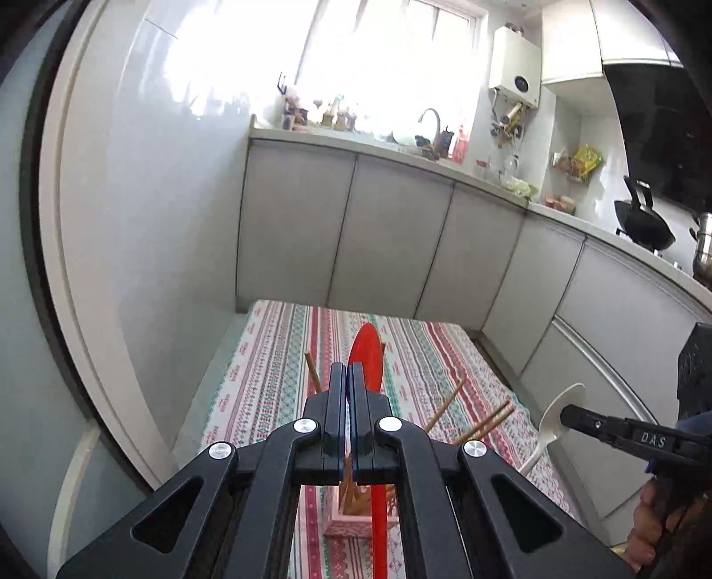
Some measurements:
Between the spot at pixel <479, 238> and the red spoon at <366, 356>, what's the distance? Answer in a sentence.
The straight-line distance between the spot at pixel <479, 238> and the red spoon at <366, 356> is 115.2 cm.
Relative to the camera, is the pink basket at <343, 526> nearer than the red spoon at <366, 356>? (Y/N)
N.
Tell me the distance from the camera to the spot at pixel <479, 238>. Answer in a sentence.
The camera is separated from the spot at pixel <479, 238> by 108.6 cm.
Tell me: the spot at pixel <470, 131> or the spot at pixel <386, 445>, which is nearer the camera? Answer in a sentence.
In this photo, of the spot at pixel <470, 131> and the spot at pixel <386, 445>, the one closer to the camera is the spot at pixel <386, 445>.
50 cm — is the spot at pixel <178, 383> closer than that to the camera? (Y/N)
N.
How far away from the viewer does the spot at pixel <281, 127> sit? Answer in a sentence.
From where the picture was taken, the spot at pixel <281, 127> is about 113.1 cm away.
